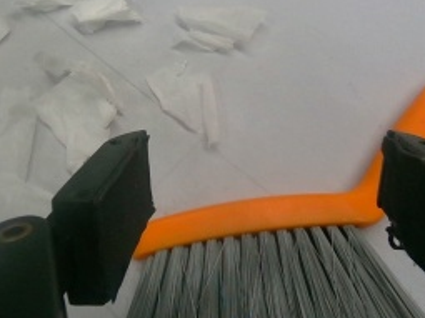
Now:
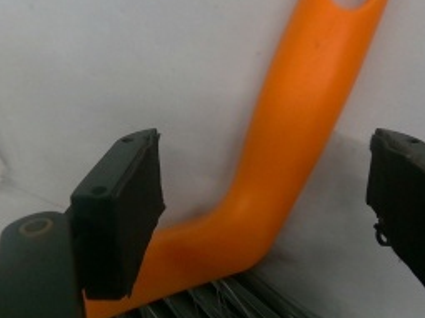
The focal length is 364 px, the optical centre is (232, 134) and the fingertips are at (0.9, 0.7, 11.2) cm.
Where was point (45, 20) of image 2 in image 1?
[265, 76]
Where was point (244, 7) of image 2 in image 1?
[376, 103]
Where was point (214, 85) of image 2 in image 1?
[352, 135]
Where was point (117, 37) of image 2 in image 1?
[302, 95]
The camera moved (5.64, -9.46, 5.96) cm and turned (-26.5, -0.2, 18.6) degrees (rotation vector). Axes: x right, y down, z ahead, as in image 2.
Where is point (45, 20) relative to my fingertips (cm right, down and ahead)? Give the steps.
Same point in image 1: (265, 76)
Lens distortion: small
Without the rotation = (265, 76) rotated by (26.5, 0.2, -18.6) degrees = (217, -133)
Shift in x = 217 - 45 = 172 px
Pixels from centre = 217 - 232 = -15 px
Depth = (focal length × move right - pixels from centre × move ahead) / shift = (364 × 5.64 - (-15) × 5.96) / 172 = (2052.96 - (-89.4)) / 172 = 2142.36 / 172 = 12.5 cm
Right of the camera = (x - centre x) × depth / focal length = (45 - 232) × 12.5 / 364 = -6.4 cm
Down from the camera = (y - centre y) × depth / focal length = (20 - 134) × 12.5 / 364 = -3.9 cm
From the fingertips = (right, down, depth) - fingertips = (-6.4, -3.9, 12.5) - (0.9, 0.7, 11.2) = (-7.3, -4.6, 1.3) cm
Between the fingers? no
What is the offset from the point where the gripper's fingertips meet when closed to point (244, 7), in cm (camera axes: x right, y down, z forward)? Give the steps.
Same point in image 1: (376, 103)
Lens distortion: small
Without the rotation = (376, 103) rotated by (26.5, 0.2, -18.6) degrees = (355, -144)
Shift in y = -144 - 7 = -151 px
Pixels from centre = -144 - 134 = -278 px
Depth = (focal length × move down - pixels from centre × move ahead) / shift = (364 × (-9.46) - (-278) × 5.96) / (-151) = (-3443.44 - (-1656.88)) / (-151) = -1786.56 / (-151) = 11.8 cm
Right of the camera = (x - centre x) × depth / focal length = (244 - 232) × 11.8 / 364 = 0.4 cm
Down from the camera = (y - centre y) × depth / focal length = (7 - 134) × 11.8 / 364 = -4.1 cm
From the fingertips = (right, down, depth) - fingertips = (0.4, -4.1, 11.8) - (0.9, 0.7, 11.2) = (-0.5, -4.8, 0.6) cm
Between the fingers? no
